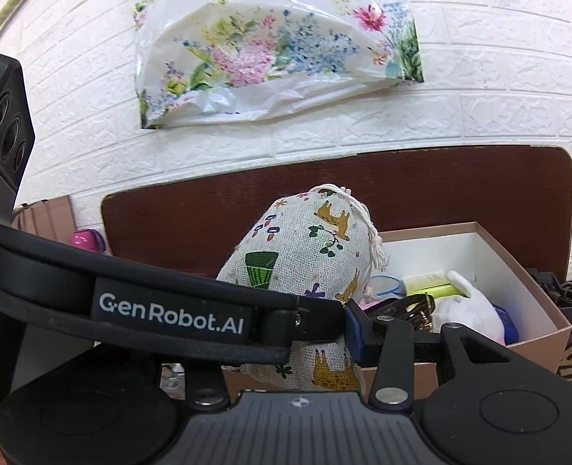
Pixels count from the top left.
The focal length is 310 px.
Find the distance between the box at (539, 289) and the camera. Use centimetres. 21.1
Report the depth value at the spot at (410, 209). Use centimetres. 41.6
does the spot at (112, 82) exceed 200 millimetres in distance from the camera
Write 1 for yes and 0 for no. 1
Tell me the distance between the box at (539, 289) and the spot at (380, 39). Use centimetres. 34.5
